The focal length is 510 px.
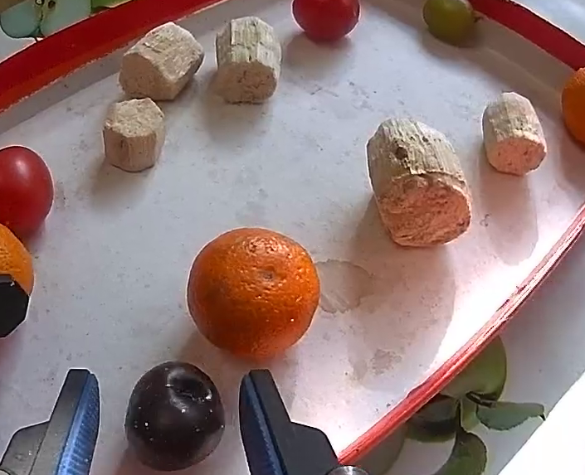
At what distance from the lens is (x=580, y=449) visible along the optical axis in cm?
13.4

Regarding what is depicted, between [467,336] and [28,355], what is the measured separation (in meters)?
0.14

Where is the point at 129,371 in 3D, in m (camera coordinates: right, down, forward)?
(-0.047, 0.040, 0.143)

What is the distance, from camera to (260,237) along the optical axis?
13.6cm

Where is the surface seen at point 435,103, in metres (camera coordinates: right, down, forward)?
(0.065, -0.058, 0.216)

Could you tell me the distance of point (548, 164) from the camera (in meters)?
0.20

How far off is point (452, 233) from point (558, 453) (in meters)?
0.08

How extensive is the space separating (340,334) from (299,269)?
3.1 centimetres

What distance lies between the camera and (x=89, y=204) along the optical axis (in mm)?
179

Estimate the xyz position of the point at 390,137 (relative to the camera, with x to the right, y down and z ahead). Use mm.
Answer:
(32, -31, 158)

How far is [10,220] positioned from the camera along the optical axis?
0.16 m

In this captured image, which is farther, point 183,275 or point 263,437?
point 183,275

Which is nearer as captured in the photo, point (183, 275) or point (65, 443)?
point (65, 443)

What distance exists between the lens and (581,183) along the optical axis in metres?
0.19

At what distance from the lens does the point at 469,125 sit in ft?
0.68

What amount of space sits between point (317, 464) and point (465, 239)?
0.360ft

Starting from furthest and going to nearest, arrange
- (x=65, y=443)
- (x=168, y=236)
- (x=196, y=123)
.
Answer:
1. (x=196, y=123)
2. (x=168, y=236)
3. (x=65, y=443)

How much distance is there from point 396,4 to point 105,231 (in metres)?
0.21

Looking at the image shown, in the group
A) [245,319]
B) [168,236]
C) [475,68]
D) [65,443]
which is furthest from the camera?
[475,68]

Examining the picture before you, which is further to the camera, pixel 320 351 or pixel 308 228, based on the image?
pixel 308 228

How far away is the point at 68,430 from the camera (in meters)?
0.09

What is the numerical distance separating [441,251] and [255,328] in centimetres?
7.8

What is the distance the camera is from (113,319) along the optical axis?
0.500 feet
